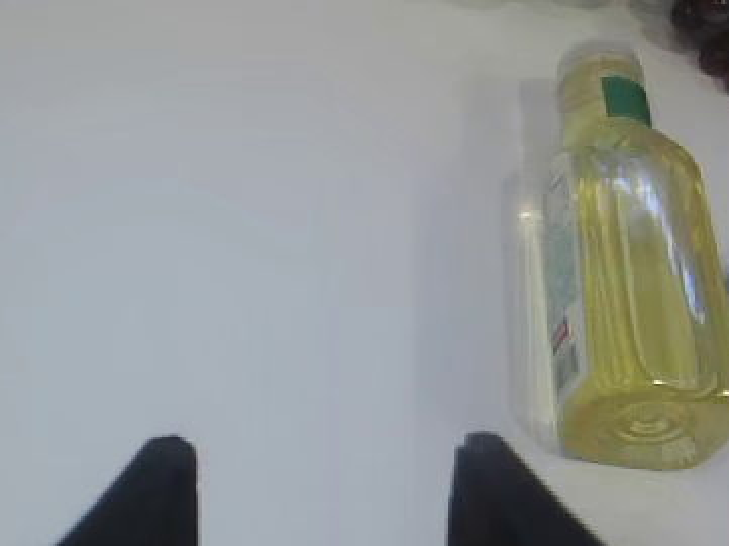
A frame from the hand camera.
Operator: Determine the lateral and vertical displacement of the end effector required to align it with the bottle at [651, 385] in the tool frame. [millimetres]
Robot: 117 millimetres right and 100 millimetres down
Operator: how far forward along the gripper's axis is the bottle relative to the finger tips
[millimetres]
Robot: 208 millimetres
